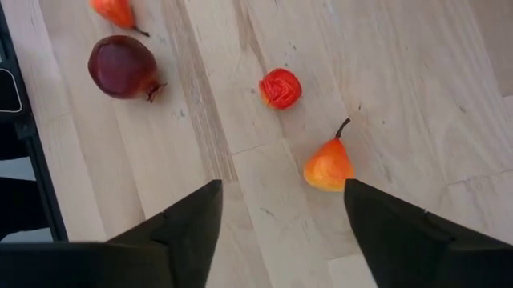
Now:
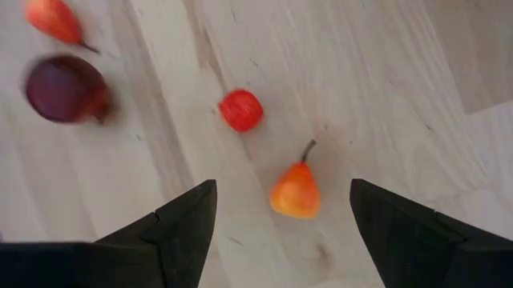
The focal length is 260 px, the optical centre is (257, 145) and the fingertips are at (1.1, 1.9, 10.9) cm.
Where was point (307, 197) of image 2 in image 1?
[340, 171]
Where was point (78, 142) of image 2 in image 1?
[131, 116]
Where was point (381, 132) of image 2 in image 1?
[413, 113]
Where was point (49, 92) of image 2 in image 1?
[110, 69]
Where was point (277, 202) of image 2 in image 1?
[311, 176]
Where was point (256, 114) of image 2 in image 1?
[295, 93]
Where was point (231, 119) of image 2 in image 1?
[271, 96]
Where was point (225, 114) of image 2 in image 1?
[266, 92]
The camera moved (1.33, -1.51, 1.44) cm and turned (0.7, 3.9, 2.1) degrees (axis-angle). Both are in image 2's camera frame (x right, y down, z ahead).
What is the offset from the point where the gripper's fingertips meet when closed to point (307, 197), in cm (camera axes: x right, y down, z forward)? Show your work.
In image 1: (340, 171)
Lens distortion: small
Without the rotation = (340, 171) rotated by (-0.7, -3.9, -2.1) degrees = (322, 171)
Parallax in y = 171 - 197 = -26 px
Pixels from centre = 171 - 145 = 26 px
Depth = (focal length * move down - pixels from centre * move ahead) / parallax = (260 * (-1.51) - 26 * 1.44) / (-26) = (-392.6 - 37.44) / (-26) = -430.04 / (-26) = 16.5 cm
Right of the camera = (x - centre x) * depth / focal length = (307 - 257) * 16.5 / 260 = 3.2 cm
Down from the camera = (y - centre y) * depth / focal length = (197 - 145) * 16.5 / 260 = 3.3 cm
Offset = (right, down, depth) - fingertips = (3.2, 3.3, 16.5) - (1.1, 1.9, 10.9) = (2.1, 1.4, 5.6) cm
Between the fingers? no
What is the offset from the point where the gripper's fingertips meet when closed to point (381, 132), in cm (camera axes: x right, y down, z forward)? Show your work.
In image 1: (413, 113)
Lens distortion: small
Without the rotation = (413, 113) rotated by (-0.7, -3.9, -2.1) degrees = (388, 112)
Parallax in y = 112 - 132 = -20 px
Pixels from centre = 112 - 145 = -33 px
Depth = (focal length * move down - pixels from centre * move ahead) / parallax = (260 * (-1.51) - (-33) * 1.44) / (-20) = (-392.6 - (-47.52)) / (-20) = -345.08 / (-20) = 17.3 cm
Right of the camera = (x - centre x) * depth / focal length = (381 - 257) * 17.3 / 260 = 8.3 cm
Down from the camera = (y - centre y) * depth / focal length = (132 - 145) * 17.3 / 260 = -0.9 cm
Offset = (right, down, depth) - fingertips = (8.3, -0.9, 17.3) - (1.1, 1.9, 10.9) = (7.2, -2.8, 6.4) cm
Between the fingers? no
